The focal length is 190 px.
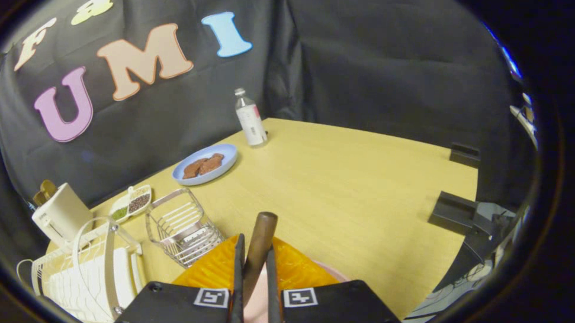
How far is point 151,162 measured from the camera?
0.700 metres

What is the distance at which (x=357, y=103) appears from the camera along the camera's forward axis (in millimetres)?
959

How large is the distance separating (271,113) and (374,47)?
2.258 feet

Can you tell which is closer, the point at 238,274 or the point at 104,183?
the point at 238,274

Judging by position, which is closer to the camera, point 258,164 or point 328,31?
point 258,164

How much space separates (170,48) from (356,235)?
0.973 m

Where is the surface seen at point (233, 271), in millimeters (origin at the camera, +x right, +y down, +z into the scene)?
(-28, 72, 90)

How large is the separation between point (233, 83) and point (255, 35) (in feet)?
1.154

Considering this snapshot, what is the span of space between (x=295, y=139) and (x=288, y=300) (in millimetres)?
544

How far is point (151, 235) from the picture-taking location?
16.5 centimetres

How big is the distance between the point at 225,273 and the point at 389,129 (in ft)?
3.343

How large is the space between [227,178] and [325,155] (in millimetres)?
254

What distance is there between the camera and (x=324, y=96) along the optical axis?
43.10 inches

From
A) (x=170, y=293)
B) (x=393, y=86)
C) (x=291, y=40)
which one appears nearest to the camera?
(x=170, y=293)

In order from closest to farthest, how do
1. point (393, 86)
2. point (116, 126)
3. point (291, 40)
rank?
point (116, 126)
point (393, 86)
point (291, 40)

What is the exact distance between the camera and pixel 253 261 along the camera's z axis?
110mm

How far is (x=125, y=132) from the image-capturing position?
1.914 feet

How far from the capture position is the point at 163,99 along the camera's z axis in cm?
65.9

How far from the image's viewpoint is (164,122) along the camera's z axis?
2.272 ft

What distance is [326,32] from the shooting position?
2.669 feet

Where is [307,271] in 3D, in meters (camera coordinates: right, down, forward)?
(0.014, 0.072, 0.094)

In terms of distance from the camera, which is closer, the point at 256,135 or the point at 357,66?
the point at 256,135

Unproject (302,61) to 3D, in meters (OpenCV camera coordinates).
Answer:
(0.116, -0.689, 1.028)
